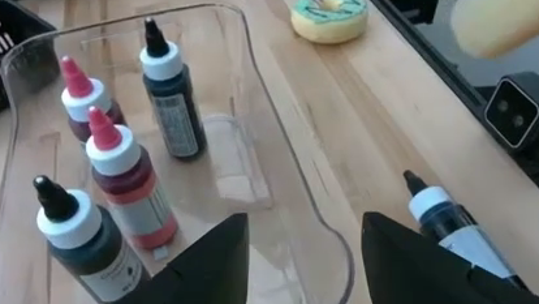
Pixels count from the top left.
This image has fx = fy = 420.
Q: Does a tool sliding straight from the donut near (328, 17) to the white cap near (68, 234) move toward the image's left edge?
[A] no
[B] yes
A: [B]
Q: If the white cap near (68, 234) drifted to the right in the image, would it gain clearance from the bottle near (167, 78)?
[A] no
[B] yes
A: [A]
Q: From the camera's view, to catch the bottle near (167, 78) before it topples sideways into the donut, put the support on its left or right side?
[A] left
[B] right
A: [B]
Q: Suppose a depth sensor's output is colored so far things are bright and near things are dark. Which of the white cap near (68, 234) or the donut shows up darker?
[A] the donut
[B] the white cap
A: [B]
